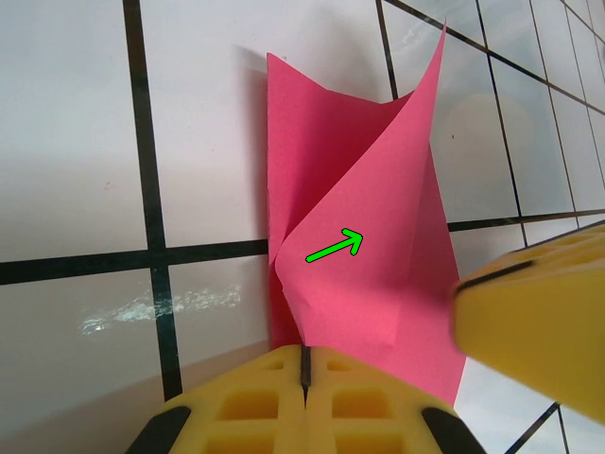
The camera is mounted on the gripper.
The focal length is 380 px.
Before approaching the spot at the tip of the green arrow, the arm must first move 1.6 cm right and 2.0 cm up.
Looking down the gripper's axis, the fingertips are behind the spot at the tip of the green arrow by 3.0 cm.
